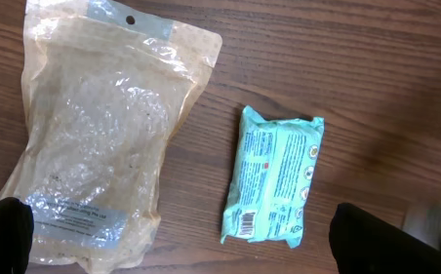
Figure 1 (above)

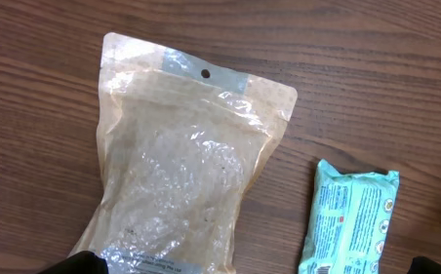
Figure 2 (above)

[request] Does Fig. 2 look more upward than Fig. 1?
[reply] yes
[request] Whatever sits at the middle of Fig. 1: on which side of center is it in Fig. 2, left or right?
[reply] right
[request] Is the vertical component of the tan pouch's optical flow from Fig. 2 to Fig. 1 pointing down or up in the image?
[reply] up
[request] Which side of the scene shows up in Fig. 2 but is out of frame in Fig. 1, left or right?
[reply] left
